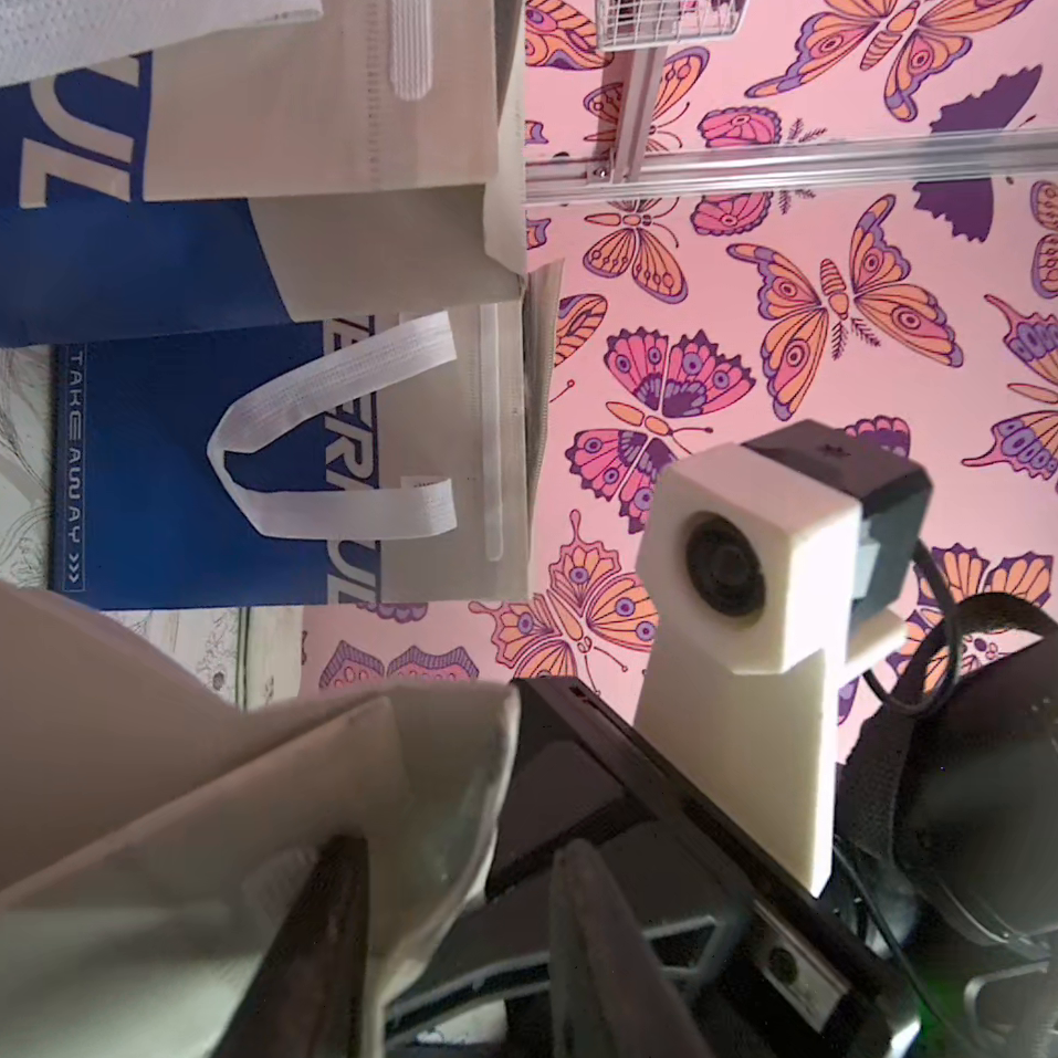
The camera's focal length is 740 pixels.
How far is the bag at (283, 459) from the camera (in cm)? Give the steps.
Actual span ≈ 26.8 cm
Opposite edges: (56, 470), (526, 449)
Span in pixels = √((526 - 56)² + (470 - 449)²) = 470 px
Depth = focal length · actual span / span in pixels = 740 · 26.8 / 470 = 42.2 cm
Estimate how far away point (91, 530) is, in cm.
42.1
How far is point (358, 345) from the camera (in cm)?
40.1
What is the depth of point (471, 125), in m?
0.17
